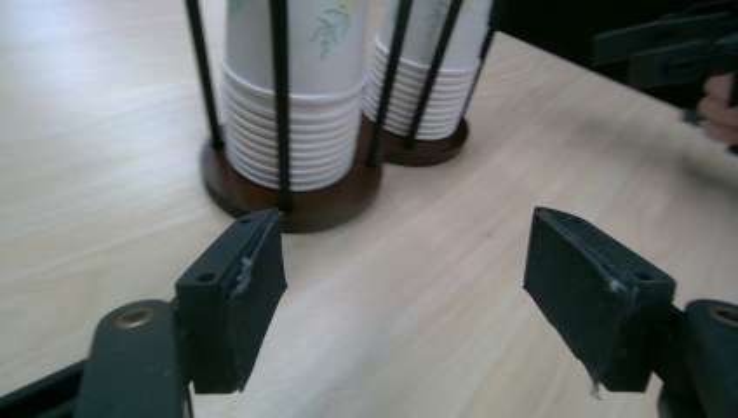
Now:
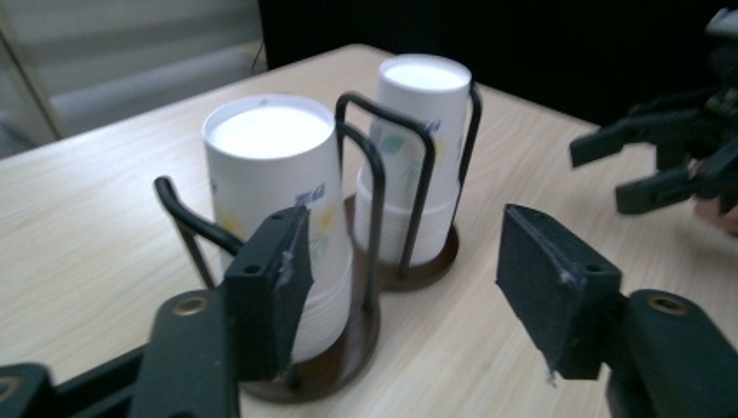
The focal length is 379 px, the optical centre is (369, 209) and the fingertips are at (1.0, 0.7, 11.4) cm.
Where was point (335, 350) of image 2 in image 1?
[334, 189]
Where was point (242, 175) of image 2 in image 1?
out of view
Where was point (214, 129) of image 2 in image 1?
out of view
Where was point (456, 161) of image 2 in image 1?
[481, 27]
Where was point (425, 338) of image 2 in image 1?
[426, 204]
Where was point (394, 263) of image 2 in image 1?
[401, 133]
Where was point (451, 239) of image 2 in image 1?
[461, 129]
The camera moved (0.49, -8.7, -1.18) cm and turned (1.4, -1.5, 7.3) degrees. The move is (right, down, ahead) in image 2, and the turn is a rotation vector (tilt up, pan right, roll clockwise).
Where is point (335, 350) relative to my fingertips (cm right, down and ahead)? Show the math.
Match in image 1: (334, 189)
Lens distortion: small
Corrected for the turn = (334, 189) rotated by (-1.4, 1.5, -7.3) degrees = (342, 202)
Disparity in y = 202 - 350 = -148 px
Pixels from centre = 202 - 209 = -7 px
Depth = (focal length * move down - pixels from centre * move ahead) / disparity = (379 * (-8.7) - (-7) * (-1.18)) / (-148) = (-3297.3 - 8.26) / (-148) = -3305.56 / (-148) = 22.3 cm
Right of the camera = (x - centre x) * depth / focal length = (335 - 369) * 22.3 / 379 = -2.0 cm
Down from the camera = (y - centre y) * depth / focal length = (350 - 209) * 22.3 / 379 = 8.3 cm
From the fingertips = (right, down, depth) - fingertips = (-2.0, 8.3, 22.3) - (1.0, 0.7, 11.4) = (-3.0, 7.6, 10.9) cm
Between the fingers? no
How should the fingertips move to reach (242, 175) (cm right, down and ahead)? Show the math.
Match in image 1: out of view, so can't triangulate
Estimated depth: about 14.3 cm
Right of the camera = (x - centre x) * depth / focal length = (242 - 369) * 14.3 / 379 = -4.8 cm
Down from the camera = (y - centre y) * depth / focal length = (175 - 209) * 14.3 / 379 = -1.3 cm
From the fingertips = (right, down, depth) - fingertips = (-4.8, -1.3, 14.3) - (1.0, 0.7, 11.4) = (-5.8, -2.0, 2.9) cm
Between the fingers? no
